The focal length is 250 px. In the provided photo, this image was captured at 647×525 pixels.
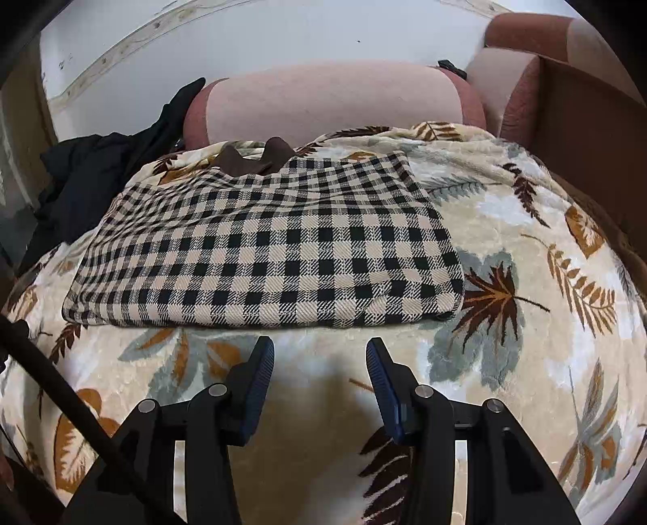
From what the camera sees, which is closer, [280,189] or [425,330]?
[425,330]

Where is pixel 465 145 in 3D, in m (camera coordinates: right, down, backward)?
(0.315, -0.285, -0.413)

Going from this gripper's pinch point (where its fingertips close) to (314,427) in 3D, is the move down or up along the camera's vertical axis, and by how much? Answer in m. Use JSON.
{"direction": "down", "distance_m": 0.059}

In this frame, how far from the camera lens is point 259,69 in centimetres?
57.3

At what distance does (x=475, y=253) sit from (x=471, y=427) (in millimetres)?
214

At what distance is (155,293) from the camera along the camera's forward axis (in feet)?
0.620

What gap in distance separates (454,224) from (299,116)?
1.391 feet

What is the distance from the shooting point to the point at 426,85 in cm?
42.7

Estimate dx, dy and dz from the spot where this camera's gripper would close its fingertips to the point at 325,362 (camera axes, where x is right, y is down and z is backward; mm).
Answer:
(3, 24, -42)

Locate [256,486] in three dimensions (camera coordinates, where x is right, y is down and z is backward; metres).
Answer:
(-0.039, 0.130, -0.110)

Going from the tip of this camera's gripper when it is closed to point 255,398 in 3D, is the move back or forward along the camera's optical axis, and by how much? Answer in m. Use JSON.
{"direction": "back", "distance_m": 0.047}

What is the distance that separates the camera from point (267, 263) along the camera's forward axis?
20.1 cm

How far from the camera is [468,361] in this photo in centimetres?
15.4

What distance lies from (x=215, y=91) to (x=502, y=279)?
711mm

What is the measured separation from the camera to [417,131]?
447 mm

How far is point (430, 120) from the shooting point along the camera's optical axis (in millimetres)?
454

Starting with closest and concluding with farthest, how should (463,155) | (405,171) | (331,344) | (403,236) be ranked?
(331,344) → (403,236) → (405,171) → (463,155)

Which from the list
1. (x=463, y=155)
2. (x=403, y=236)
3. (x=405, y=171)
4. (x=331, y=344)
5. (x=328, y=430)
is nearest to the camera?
(x=328, y=430)

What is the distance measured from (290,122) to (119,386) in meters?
0.571

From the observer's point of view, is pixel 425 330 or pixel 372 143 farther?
pixel 372 143

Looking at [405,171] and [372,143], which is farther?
[372,143]

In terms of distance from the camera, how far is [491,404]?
6.4 centimetres

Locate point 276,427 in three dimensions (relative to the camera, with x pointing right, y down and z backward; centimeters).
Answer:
(-2.8, 9.7, -14.0)

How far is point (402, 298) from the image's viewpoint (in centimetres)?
18.0

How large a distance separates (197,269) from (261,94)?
19.49 inches

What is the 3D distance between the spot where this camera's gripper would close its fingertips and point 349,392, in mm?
51

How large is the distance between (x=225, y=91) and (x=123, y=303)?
56.6cm
